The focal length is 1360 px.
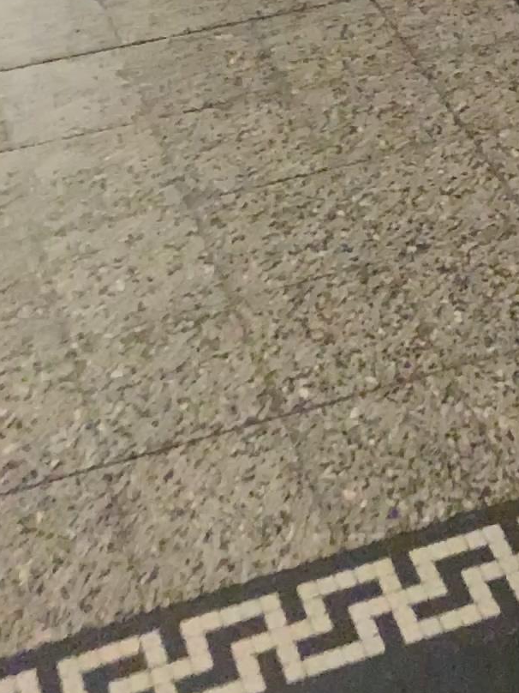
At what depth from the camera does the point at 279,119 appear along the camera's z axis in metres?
1.92

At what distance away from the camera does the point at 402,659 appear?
1.30m

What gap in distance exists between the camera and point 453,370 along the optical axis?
1552 millimetres

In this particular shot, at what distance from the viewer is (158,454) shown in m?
1.50

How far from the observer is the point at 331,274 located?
1.68 m

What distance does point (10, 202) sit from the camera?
1828 mm

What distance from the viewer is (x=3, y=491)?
1.48 meters

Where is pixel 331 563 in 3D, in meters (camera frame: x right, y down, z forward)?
(0.07, 0.22, 1.38)

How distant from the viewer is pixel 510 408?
1503 mm

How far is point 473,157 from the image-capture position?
183cm
